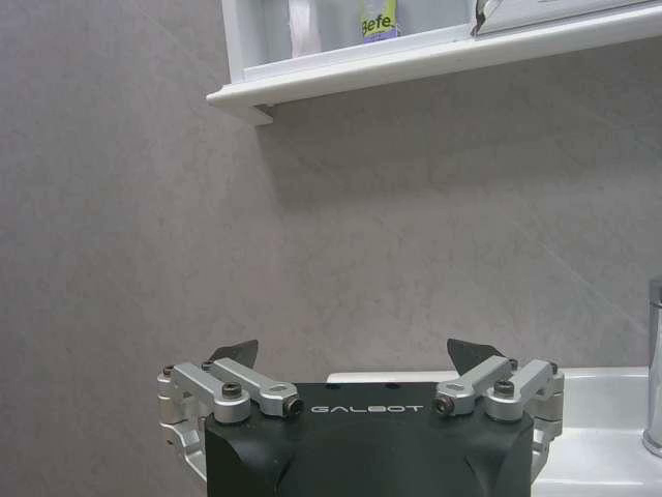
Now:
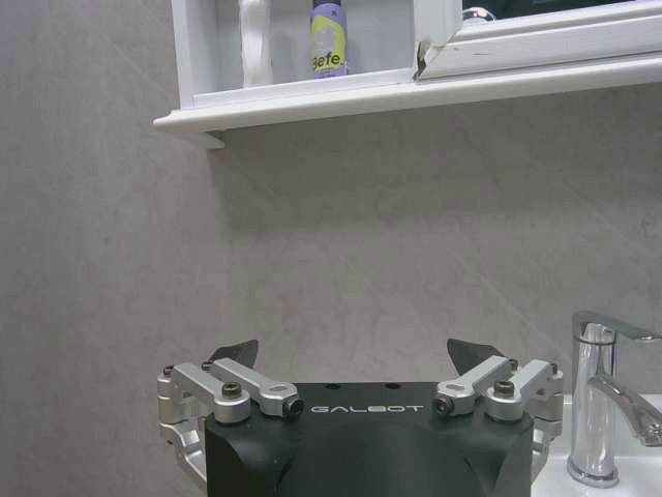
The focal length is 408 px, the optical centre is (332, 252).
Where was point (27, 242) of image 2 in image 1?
[88, 226]
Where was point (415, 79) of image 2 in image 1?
[473, 34]
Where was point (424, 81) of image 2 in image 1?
[483, 36]
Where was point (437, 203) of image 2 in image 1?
[494, 169]
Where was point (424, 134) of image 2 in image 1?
[479, 96]
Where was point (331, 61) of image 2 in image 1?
[382, 24]
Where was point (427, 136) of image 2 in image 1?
[483, 98]
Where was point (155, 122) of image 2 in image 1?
[207, 98]
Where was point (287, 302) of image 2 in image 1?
[339, 277]
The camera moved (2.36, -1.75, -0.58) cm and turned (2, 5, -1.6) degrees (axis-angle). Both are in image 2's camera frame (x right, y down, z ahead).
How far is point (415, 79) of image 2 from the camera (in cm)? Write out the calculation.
Match in image 1: (473, 34)
Lens distortion: small
Corrected for the turn = (473, 34) rotated by (-2, -5, 1.6) degrees = (438, 61)
Disparity in x = 438 - 415 = 23 px
Pixels from centre = 438 - 332 = 106 px
Depth = (focal length * move right - pixels from centre * move ahead) / disparity = (408 * 2.36 - 106 * (-0.58)) / 23 = (962.88 - (-61.48)) / 23 = 1024.36 / 23 = 44.5 cm
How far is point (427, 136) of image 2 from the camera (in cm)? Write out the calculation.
Match in image 1: (483, 98)
Lens distortion: small
Corrected for the turn = (483, 98) rotated by (-2, -5, 1.6) degrees = (446, 122)
Disparity in x = 446 - 427 = 19 px
Pixels from centre = 446 - 332 = 114 px
Depth = (focal length * move right - pixels from centre * move ahead) / disparity = (408 * 2.36 - 114 * (-0.58)) / 19 = (962.88 - (-66.12)) / 19 = 1029 / 19 = 54.2 cm
